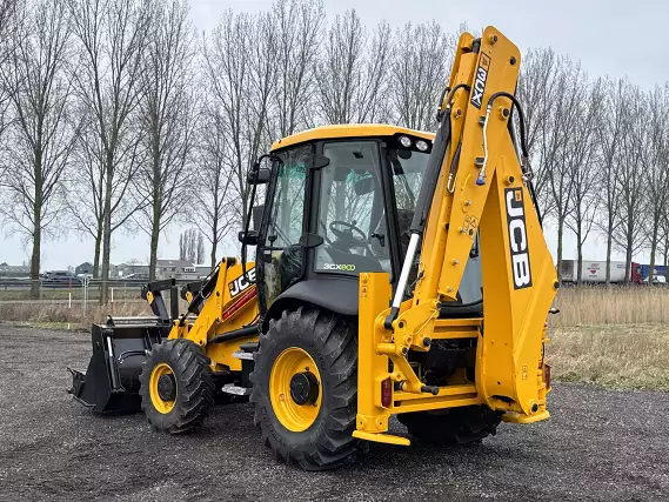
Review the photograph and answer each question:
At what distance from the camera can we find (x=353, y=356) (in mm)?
4778

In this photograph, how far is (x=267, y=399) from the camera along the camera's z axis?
5.27 meters

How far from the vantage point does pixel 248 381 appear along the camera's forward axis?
5.97 metres

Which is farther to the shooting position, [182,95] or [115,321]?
[182,95]

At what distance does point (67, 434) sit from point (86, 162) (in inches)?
845

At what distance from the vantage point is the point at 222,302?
6.67m

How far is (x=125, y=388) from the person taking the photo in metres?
6.97

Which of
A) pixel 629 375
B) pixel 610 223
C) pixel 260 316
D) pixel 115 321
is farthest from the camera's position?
pixel 610 223

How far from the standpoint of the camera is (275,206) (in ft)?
19.3

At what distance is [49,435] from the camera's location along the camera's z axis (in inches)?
245

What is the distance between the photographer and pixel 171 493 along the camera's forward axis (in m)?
4.55

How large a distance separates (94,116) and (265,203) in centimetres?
1902

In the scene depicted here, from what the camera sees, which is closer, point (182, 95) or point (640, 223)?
point (182, 95)

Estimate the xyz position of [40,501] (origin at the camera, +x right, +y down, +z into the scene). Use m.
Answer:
(-1.87, 1.59, 4.36)

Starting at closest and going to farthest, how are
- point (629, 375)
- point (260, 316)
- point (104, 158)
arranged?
1. point (260, 316)
2. point (629, 375)
3. point (104, 158)

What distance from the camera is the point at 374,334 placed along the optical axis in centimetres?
451

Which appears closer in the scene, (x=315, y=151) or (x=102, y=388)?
(x=315, y=151)

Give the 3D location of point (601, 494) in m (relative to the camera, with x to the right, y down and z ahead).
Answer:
(1.77, 1.61, 4.63)

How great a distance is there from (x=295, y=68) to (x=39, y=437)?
19092 mm

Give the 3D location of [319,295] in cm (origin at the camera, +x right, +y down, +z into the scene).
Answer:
(-11, 33, 510)

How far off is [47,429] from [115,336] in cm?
116

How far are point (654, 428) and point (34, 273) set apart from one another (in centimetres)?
2538

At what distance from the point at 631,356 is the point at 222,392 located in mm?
7230
